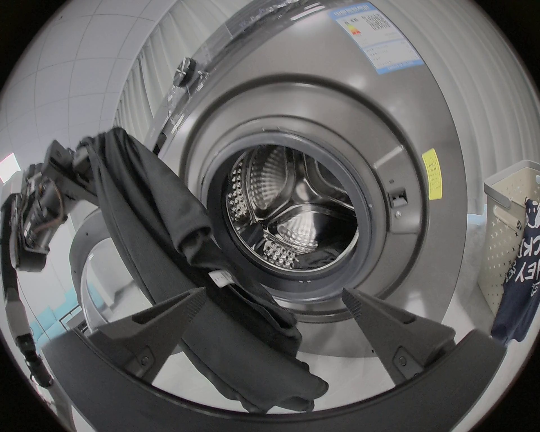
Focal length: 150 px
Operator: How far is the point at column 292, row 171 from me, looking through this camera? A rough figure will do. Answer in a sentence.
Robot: It's about 18 inches away.
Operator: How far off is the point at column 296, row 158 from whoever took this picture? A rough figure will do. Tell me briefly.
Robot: Maybe 18 inches.
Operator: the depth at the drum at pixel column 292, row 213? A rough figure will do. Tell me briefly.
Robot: About 21 inches.
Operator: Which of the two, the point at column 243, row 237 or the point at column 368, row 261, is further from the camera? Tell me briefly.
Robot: Farther: the point at column 243, row 237
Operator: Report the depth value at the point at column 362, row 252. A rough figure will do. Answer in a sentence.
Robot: Its depth is about 7 inches.
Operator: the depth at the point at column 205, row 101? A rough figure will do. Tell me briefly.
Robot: Roughly 7 inches.
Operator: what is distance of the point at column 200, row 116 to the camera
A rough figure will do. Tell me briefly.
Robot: Maybe 8 inches.
